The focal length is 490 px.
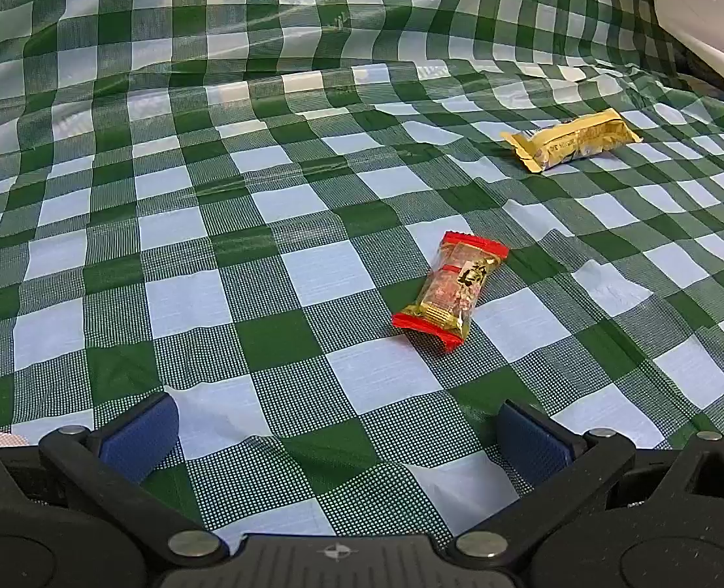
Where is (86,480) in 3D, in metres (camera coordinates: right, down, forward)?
(-0.044, 0.031, 0.066)

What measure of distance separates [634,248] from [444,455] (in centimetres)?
16.5

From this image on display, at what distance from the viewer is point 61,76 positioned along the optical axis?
290 millimetres

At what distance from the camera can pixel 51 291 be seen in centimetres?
18.3

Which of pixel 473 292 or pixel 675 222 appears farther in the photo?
pixel 675 222

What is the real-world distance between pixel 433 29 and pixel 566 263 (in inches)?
12.13

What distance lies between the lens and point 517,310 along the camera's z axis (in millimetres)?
189

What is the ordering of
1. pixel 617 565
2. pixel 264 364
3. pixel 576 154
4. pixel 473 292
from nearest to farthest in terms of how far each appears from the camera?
pixel 617 565 → pixel 264 364 → pixel 473 292 → pixel 576 154

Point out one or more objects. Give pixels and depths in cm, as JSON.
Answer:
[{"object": "red-ended candy", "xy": [449, 291], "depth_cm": 18.5}, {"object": "yellow bar", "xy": [572, 139], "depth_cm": 29.1}, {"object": "green checked cloth", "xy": [213, 111], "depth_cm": 32.9}]

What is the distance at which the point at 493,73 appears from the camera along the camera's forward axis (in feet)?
1.369

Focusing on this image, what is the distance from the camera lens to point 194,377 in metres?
0.157

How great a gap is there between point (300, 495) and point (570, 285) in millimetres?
144

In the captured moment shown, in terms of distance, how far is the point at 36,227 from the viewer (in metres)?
0.222

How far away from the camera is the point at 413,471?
0.440ft

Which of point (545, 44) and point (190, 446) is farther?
point (545, 44)

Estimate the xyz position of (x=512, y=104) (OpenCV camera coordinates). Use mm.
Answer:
(131, -162, 385)

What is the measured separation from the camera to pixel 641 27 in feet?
1.756

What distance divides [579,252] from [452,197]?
0.240ft
